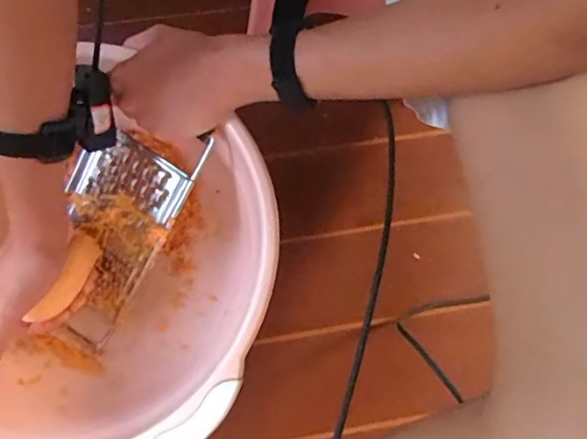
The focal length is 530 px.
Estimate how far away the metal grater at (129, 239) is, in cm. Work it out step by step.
Edge pixels: (206, 134), (93, 349)
Real size ≈ 23.8 cm
Size in pixels = √((206 - 93)² + (349 - 134)²) = 243 px
Distance = focal length · real size / size in pixels = 530 · 23.8 / 243 = 51.9 cm
